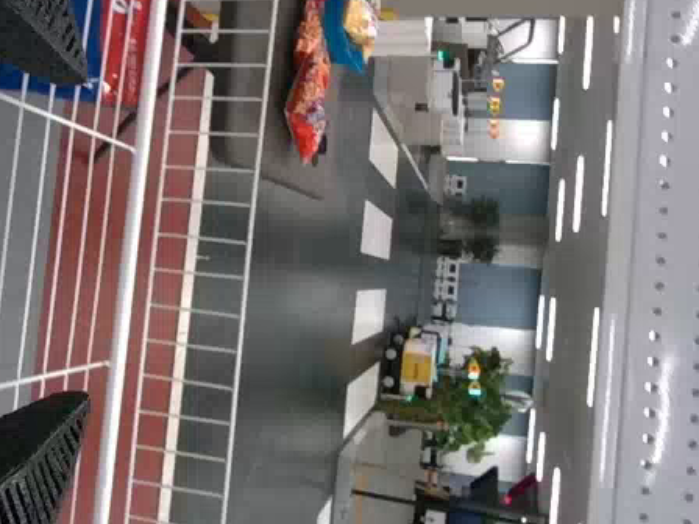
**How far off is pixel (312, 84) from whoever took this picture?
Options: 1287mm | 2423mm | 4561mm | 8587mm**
1287mm

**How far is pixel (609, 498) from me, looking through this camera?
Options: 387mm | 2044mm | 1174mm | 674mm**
387mm

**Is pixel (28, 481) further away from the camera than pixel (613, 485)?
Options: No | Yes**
No

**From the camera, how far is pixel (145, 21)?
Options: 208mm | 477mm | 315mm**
477mm

